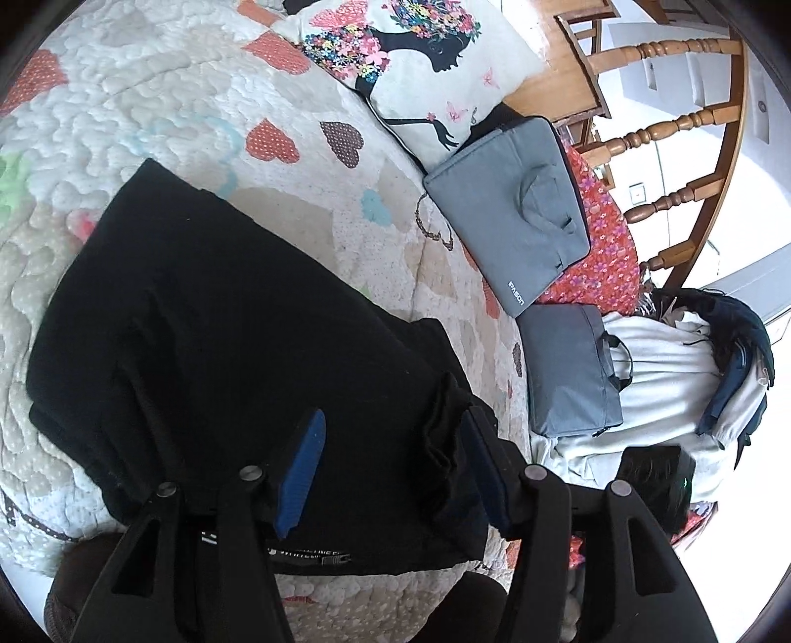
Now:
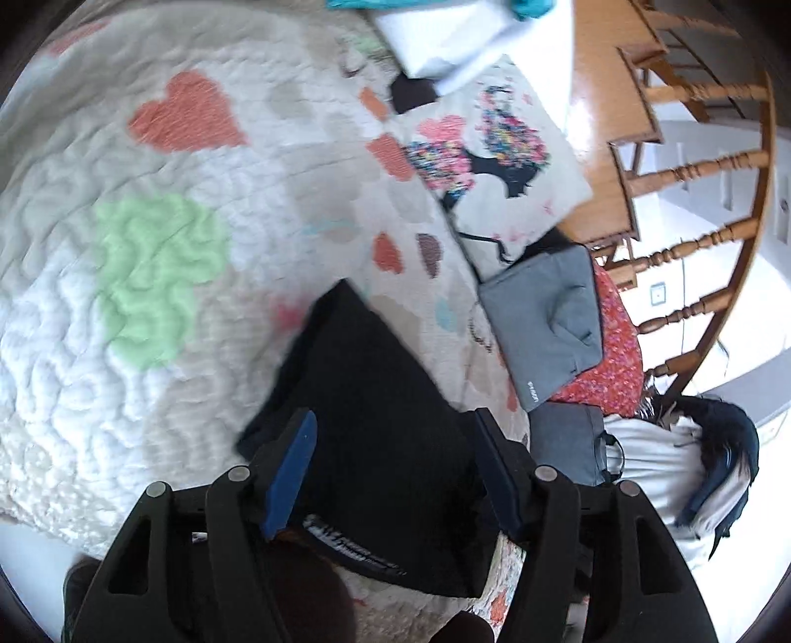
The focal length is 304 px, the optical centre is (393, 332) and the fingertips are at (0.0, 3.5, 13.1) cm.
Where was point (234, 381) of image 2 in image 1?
[26, 328]
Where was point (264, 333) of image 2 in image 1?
[61, 260]
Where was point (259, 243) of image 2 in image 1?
[64, 164]
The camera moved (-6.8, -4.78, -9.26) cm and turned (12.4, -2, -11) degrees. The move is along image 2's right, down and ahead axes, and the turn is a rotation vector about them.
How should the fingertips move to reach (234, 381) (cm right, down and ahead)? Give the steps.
In image 1: (26, 328)
Lens distortion: too large to triangulate
Estimated depth ≈ 15.6 cm
Right of the camera ≈ -9.2 cm
Down from the camera ≈ 2.8 cm
Offset = (right, down, depth) - fingertips = (-9.2, 2.8, 15.6) - (0.0, 3.5, 13.1) = (-9.2, -0.7, 2.5) cm
If I closed now, would that point be between the fingertips? no
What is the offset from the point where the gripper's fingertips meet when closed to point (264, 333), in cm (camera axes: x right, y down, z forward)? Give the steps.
In image 1: (61, 260)
Lens distortion: too large to triangulate
Estimated depth ≈ 18.0 cm
Right of the camera ≈ -8.2 cm
Down from the camera ≈ 0.1 cm
Offset = (right, down, depth) - fingertips = (-8.2, 0.1, 18.0) - (0.0, 3.5, 13.1) = (-8.2, -3.4, 4.9) cm
If I closed now, would that point be between the fingertips? no
